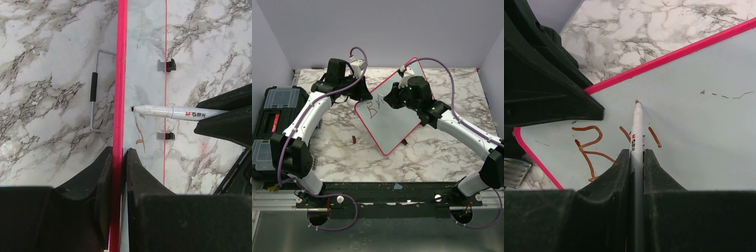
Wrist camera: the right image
Query: Measured from the camera, is the white marker near (x=637, y=121) farther than point (x=644, y=124)?
Result: No.
Query: Compared with point (x=701, y=213), is point (x=622, y=179) closer to the camera?
Result: No.
Query: please estimate depth for point (x=520, y=130)
Answer in cm.
Result: Around 20.6 cm.
